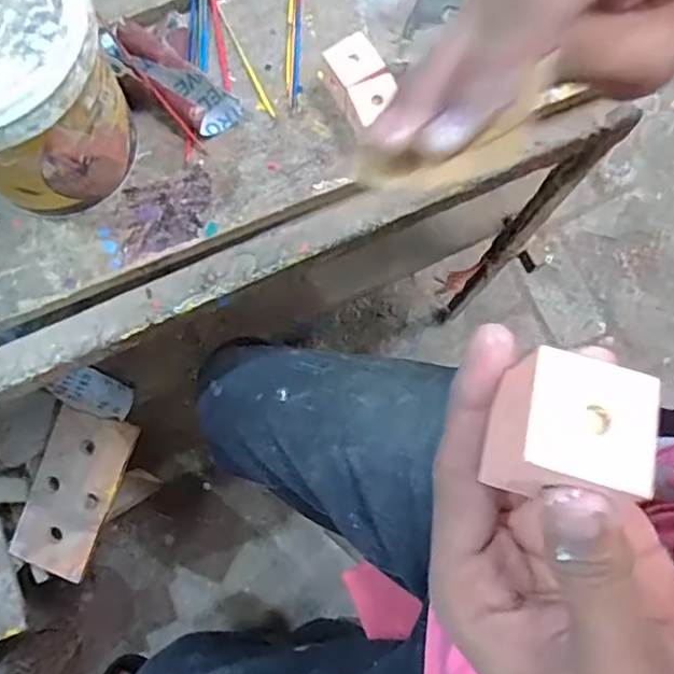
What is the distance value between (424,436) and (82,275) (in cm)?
26.8

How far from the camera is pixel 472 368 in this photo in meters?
0.177

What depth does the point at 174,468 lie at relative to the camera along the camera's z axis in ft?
3.318

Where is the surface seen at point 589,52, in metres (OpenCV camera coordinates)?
(0.072, -0.081, 0.186)

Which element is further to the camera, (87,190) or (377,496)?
(377,496)

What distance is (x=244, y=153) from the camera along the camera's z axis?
1.440 feet

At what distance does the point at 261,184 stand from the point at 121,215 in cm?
10.0

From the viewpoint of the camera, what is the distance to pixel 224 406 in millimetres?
526

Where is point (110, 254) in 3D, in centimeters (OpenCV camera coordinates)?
(-15.6, -5.7, 42.5)

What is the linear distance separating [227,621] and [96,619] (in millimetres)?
204

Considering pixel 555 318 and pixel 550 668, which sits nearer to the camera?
pixel 550 668

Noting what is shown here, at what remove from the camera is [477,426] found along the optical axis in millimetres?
178

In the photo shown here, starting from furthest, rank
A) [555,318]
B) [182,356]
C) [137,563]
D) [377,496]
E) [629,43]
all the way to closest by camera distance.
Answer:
1. [555,318]
2. [137,563]
3. [182,356]
4. [377,496]
5. [629,43]

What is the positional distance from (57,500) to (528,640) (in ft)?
2.119

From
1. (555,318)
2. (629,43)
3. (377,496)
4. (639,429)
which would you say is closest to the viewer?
(639,429)

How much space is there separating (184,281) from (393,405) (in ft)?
0.592

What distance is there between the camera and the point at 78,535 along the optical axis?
0.684 meters

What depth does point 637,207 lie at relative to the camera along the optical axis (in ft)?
3.761

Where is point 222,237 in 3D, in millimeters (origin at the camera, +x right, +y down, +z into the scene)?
(-80, -69, 432)

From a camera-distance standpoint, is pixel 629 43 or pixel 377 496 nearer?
pixel 629 43

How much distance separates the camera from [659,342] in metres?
1.111

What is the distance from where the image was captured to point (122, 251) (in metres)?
0.425

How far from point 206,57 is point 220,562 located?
78.1 cm
